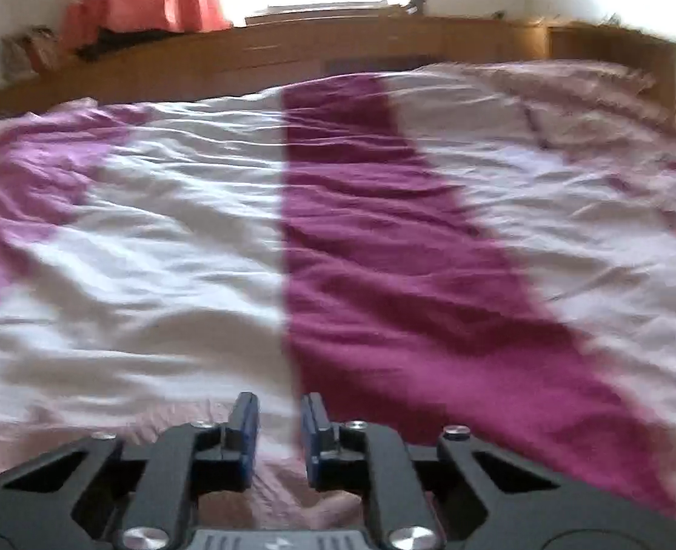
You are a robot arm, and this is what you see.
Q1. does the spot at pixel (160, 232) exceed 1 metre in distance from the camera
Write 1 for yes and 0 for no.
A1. 0

